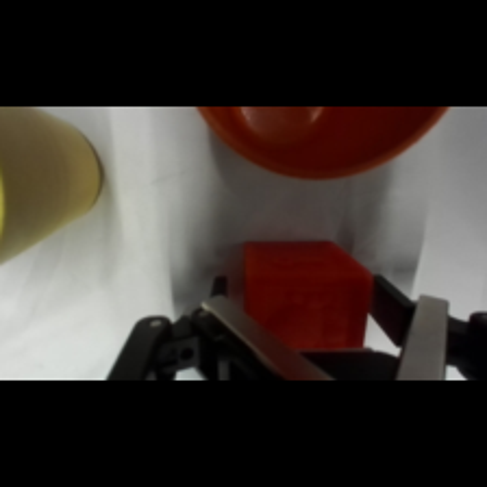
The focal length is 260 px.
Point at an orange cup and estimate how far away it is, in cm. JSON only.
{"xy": [307, 142], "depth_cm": 13.8}
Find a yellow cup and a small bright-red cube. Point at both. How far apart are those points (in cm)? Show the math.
Yellow cup: pixel (48, 172), depth ≈ 9.8 cm
Small bright-red cube: pixel (309, 296), depth ≈ 12.1 cm
Difference across the image ≈ 11.5 cm
Depth difference = 12.1 - 9.8 = 2.3 cm
Distance = √(difference across the image² + depth difference²) = √(11.5² + 2.3²) = 11.7 cm
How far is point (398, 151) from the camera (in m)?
0.073
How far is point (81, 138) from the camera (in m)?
0.135
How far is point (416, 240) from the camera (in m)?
0.163
